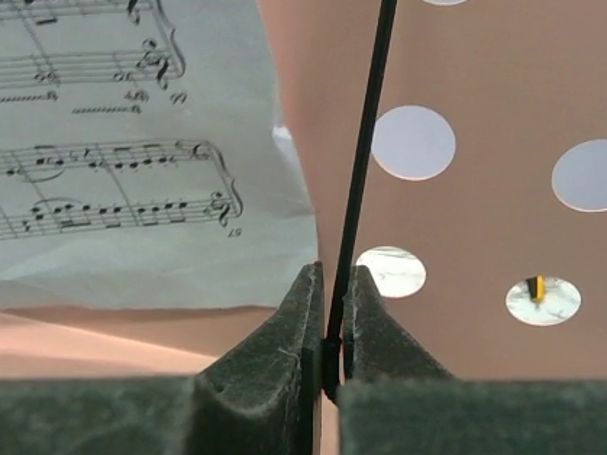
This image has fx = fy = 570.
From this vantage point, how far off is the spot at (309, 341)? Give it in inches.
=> 3.8 inches
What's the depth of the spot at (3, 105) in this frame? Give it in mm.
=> 158 millimeters
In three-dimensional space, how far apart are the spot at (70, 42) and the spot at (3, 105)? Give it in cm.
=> 2.9 centimeters
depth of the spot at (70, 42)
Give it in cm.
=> 14.5 centimeters
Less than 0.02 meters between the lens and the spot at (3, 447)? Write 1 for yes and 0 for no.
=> 0
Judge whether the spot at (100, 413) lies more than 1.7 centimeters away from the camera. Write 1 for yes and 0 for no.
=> 1
